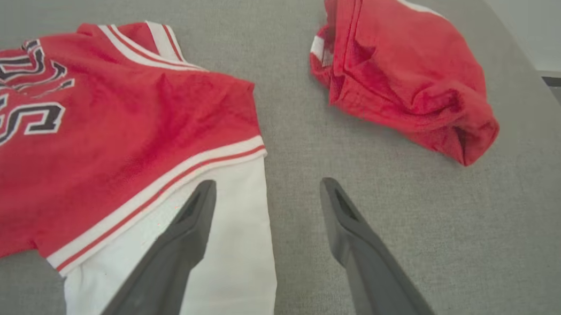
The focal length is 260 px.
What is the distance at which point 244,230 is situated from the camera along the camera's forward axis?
18.9cm

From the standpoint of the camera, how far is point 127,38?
0.22m

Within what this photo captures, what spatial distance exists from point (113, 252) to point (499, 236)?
296 millimetres

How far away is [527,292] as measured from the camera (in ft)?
0.63

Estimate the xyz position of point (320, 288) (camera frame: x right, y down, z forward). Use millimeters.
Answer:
(28, 94, 186)

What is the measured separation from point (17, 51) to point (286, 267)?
29.3 centimetres

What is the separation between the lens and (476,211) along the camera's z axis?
215 millimetres

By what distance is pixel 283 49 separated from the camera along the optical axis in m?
0.27

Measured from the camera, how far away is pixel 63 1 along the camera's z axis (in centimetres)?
29.5

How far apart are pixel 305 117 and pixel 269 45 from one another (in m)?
0.10

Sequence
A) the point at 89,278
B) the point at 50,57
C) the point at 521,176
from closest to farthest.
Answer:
the point at 89,278 → the point at 50,57 → the point at 521,176

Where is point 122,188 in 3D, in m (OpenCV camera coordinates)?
(-0.114, 0.023, 0.185)

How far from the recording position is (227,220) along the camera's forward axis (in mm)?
191

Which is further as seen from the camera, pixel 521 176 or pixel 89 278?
pixel 521 176

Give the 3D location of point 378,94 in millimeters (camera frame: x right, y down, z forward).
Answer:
(76, -49, 202)

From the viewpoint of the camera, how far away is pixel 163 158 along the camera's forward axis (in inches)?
7.66

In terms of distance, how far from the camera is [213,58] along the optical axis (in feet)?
0.84

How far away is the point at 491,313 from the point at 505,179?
0.12m

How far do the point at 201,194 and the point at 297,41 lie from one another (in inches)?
9.00

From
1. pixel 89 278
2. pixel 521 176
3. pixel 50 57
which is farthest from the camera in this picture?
pixel 521 176

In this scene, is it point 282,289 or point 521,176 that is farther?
point 521,176

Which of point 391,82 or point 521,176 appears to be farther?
point 521,176

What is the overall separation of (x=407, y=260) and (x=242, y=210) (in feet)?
0.43
